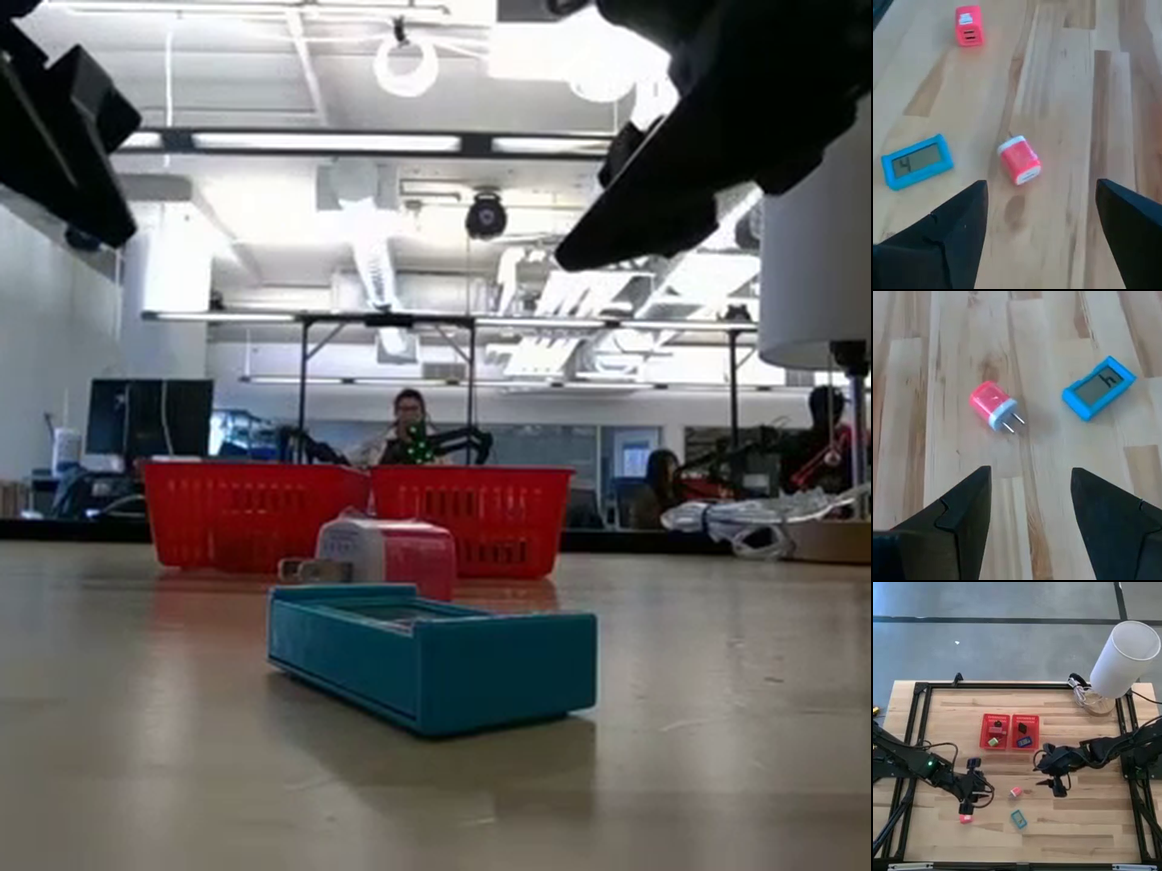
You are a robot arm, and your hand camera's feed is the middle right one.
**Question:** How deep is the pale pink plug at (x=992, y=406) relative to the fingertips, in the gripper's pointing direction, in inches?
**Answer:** 4.8 in along the approach axis.

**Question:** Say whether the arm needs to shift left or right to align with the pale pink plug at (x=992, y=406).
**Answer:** Easy: left.

